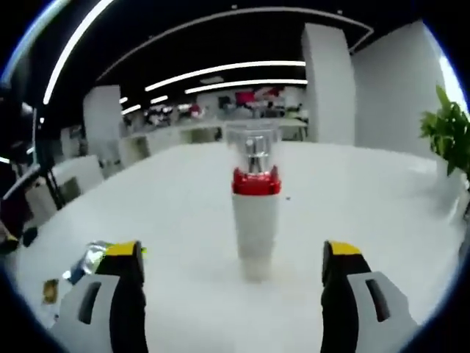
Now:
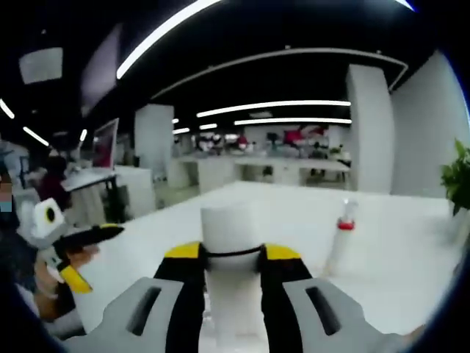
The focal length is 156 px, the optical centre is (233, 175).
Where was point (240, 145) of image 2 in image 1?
[193, 114]
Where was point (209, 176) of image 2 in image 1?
[159, 149]
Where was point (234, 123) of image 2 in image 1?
[185, 92]
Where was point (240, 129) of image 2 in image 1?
[192, 98]
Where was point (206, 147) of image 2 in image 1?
[157, 120]
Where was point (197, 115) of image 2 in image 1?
[145, 90]
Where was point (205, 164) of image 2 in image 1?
[153, 136]
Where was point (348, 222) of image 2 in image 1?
[256, 172]
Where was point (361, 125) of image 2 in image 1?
[318, 82]
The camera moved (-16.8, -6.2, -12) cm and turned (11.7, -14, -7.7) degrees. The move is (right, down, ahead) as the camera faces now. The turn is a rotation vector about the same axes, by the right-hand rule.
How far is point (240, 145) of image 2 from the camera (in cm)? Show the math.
Same point in image 1: (193, 114)
Lens distortion: too large to triangulate
Depth by eye ≈ 484.6 cm
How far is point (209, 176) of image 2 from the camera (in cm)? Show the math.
Same point in image 1: (159, 149)
Lens distortion: too large to triangulate
Depth by eye ≈ 308.6 cm
